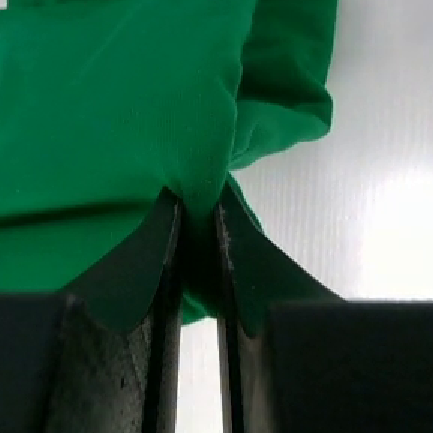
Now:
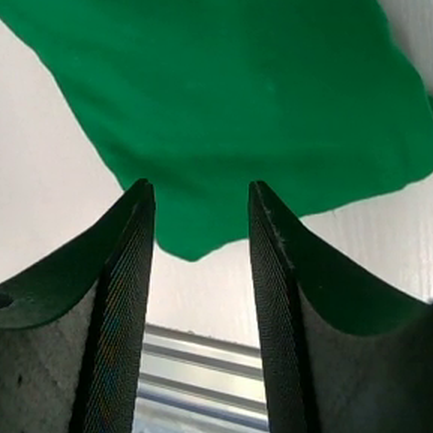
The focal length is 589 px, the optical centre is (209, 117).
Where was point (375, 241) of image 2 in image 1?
out of view
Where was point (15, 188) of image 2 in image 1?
out of view
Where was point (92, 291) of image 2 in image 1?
on the gripper
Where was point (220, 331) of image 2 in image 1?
out of view
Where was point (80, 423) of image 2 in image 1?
on the gripper
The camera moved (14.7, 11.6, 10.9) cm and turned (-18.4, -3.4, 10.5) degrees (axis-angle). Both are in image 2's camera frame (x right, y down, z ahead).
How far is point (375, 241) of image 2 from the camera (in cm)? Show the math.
Match in image 1: out of view, so can't triangulate
Depth: about 26.5 cm
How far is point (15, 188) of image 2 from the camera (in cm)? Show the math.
Match in image 1: out of view, so can't triangulate
Depth: about 35.4 cm
